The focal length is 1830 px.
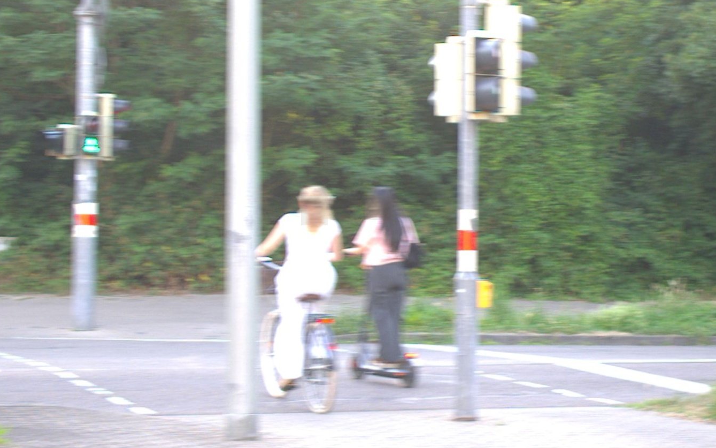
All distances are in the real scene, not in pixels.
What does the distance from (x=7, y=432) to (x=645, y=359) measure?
10.6m

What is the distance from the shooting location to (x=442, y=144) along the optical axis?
108 feet

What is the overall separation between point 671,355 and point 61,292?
508 inches

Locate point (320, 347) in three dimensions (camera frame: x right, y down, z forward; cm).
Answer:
(-29, 95, 1417)

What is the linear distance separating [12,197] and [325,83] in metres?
6.40

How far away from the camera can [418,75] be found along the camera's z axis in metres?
33.3

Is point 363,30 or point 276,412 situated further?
point 363,30

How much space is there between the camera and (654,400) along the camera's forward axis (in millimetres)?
15783

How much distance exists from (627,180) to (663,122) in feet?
10.7

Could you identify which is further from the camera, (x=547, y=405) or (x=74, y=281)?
(x=74, y=281)

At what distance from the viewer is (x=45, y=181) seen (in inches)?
1424

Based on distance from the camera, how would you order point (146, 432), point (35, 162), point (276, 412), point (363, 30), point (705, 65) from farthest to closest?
point (35, 162) > point (363, 30) > point (705, 65) > point (276, 412) > point (146, 432)

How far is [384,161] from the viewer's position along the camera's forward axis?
31767 mm

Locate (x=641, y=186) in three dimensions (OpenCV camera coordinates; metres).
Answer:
(5.55, -0.73, 35.78)

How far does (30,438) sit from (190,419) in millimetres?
2642

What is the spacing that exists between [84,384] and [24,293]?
1518 cm

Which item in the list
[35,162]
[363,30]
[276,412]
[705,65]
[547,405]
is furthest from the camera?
[35,162]

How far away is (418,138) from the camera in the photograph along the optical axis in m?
31.5

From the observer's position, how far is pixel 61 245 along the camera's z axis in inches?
1265

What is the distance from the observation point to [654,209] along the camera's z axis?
110 feet

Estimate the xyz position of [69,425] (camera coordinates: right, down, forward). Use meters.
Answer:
(-1.90, 1.32, 12.10)

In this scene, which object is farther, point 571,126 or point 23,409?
point 571,126

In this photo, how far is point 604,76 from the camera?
38655 mm
